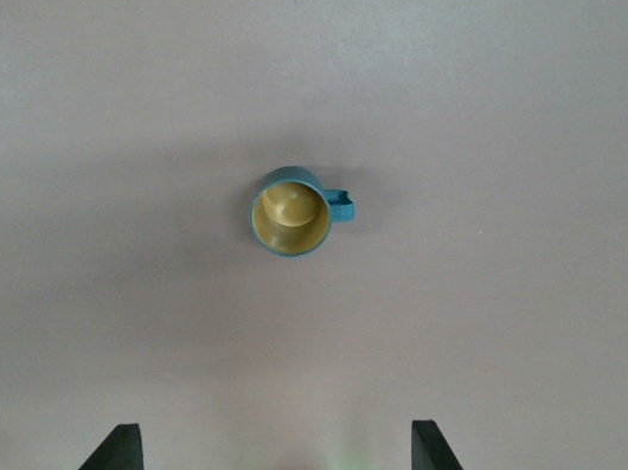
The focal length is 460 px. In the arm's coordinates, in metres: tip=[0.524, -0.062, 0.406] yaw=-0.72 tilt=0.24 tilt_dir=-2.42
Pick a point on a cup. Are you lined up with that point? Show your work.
Cup: pixel (293, 214)
Where the gripper would land: (304, 194)
Error right in the image ≈ -0.014 m
Error up in the image ≈ -0.025 m
Image right, in the arm's axes = (cos(yaw), sin(yaw)) = (cos(-0.72), sin(-0.72)) = (0.752, -0.659)
Image up, in the arm's axes = (-sin(yaw), cos(yaw)) = (0.659, 0.752)
Move = error right × image right + error up × image up = -0.014 × (0.752, -0.659) + (-0.025) × (0.659, 0.752) = (-0.027, -0.010) m
New position = tip + move = (0.524, -0.062) + (-0.027, -0.010) = (0.497, -0.072) m
Distance to move = √((-0.027)² + (-0.010)²) = 0.029 m
Lined up (within 0.02 m)? 0.029 ≥ 0.02, so no
